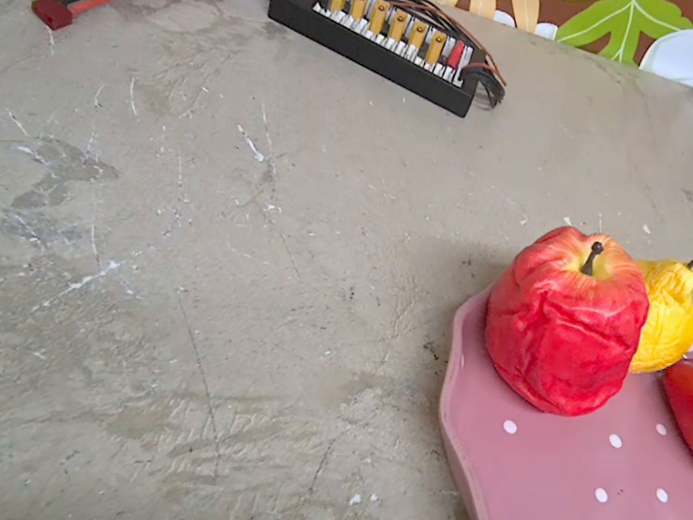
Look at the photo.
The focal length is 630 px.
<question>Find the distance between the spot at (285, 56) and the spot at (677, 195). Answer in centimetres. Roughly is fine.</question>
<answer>roughly 31 cm</answer>
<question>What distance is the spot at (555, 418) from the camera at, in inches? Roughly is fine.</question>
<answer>Close to 11 in.</answer>
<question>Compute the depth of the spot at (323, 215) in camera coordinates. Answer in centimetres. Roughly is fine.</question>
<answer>Roughly 34 cm.</answer>
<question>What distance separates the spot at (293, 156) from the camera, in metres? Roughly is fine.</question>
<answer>The spot at (293, 156) sits about 0.36 m away.</answer>
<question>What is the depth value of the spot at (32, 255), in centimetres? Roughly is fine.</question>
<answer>Maybe 28 cm.</answer>
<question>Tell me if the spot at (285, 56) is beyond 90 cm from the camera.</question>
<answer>no</answer>
